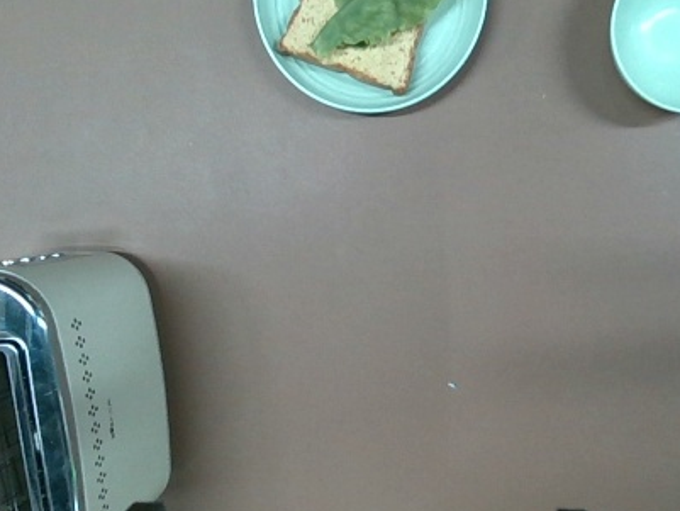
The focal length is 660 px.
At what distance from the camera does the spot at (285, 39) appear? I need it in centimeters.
57.3 cm
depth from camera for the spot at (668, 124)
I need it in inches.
21.8 in
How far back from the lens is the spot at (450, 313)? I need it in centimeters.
59.7 cm
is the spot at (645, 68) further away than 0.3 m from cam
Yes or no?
yes
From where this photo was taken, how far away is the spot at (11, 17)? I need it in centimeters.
63.5 cm
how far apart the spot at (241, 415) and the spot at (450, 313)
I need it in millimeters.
223 mm
